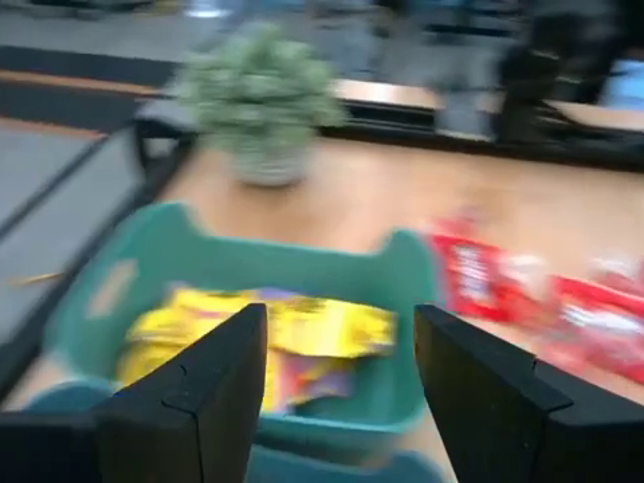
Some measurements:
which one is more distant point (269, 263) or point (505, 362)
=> Point (269, 263)
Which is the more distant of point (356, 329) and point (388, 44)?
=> Point (388, 44)
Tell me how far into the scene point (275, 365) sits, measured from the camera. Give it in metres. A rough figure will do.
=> 0.26 m
